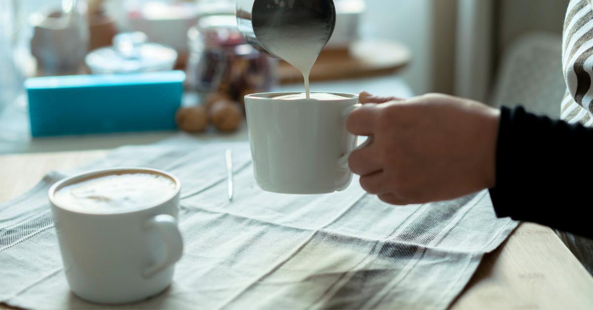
**Of the blue box and the white ceramic mug @ 118,245, which lies nearer to the camera? Return JSON.**
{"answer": "white ceramic mug"}

**Pick the nearer of the glass jar @ 225,59 and point 442,191. Return JSON.**
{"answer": "point 442,191"}

**Which is closer to the camera if you compare point 507,189 and point 277,149? Return JSON.**
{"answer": "point 507,189"}

**So how far away from us is point 432,230 in this picture (millimetres)? Roughly is fine. Return JSON.**
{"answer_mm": 564}

